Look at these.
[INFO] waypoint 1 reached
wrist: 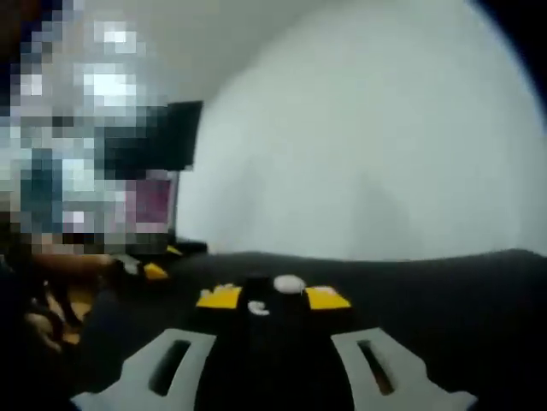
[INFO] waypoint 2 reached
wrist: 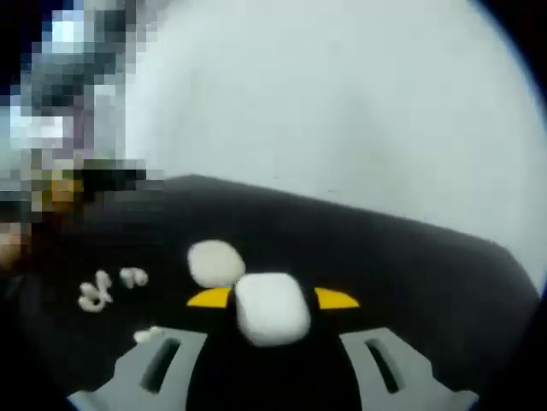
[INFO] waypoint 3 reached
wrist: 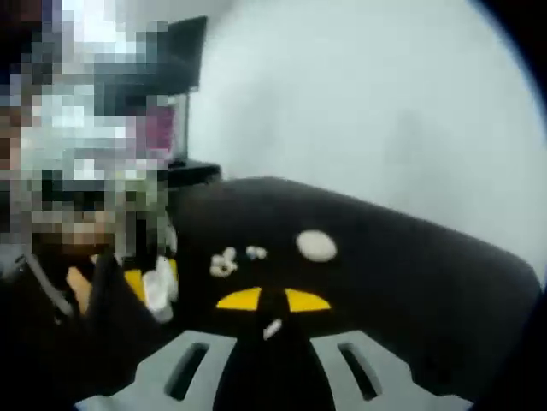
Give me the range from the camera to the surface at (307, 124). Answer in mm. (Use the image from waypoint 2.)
Approximately 439 millimeters
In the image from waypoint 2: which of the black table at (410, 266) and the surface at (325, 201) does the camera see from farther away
The surface at (325, 201)
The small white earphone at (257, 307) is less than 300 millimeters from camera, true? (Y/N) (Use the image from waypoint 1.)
Y
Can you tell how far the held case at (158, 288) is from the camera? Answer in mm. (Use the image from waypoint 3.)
Approximately 135 millimeters
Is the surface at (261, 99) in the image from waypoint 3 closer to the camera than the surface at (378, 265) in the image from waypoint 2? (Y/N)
N
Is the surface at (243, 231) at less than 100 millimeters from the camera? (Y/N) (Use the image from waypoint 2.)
N
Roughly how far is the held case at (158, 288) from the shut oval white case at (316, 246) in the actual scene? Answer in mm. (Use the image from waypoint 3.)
Approximately 201 millimeters
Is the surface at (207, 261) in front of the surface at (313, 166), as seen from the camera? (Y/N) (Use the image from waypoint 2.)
Y
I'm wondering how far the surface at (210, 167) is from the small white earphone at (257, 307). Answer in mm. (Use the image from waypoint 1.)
Approximately 1415 millimeters
